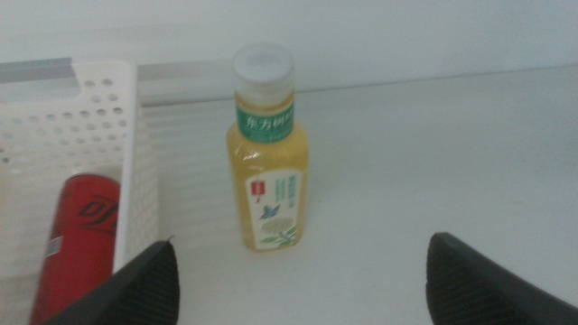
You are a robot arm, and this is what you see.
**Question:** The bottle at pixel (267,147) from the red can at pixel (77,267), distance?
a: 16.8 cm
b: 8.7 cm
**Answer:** a

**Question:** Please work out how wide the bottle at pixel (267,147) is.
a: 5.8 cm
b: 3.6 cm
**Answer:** a

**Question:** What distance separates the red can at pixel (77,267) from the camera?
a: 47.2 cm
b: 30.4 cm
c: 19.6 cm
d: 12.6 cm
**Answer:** b

